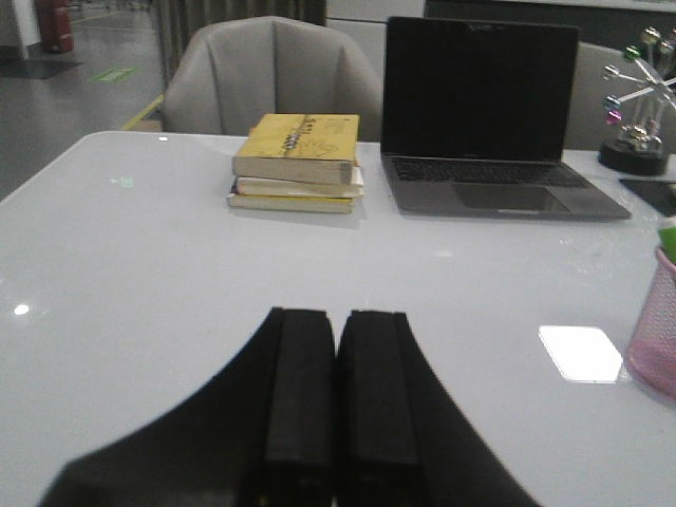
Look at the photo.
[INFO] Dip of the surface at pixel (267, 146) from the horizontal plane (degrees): 3 degrees
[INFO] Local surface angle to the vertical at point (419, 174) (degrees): 89 degrees
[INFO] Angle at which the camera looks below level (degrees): 29 degrees
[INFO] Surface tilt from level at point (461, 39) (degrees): 81 degrees
